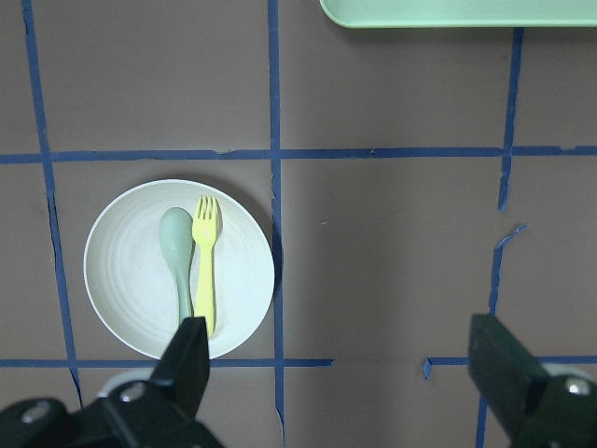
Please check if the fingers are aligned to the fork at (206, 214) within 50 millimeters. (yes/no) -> no
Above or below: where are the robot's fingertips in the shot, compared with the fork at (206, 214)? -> below
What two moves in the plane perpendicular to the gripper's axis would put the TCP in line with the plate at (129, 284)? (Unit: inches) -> 8.4 inches to the left, 3.7 inches down
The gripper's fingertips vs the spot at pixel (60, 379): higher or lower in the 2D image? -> higher
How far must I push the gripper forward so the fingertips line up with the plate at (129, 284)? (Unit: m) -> 0.301 meters
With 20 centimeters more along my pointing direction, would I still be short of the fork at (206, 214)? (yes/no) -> yes
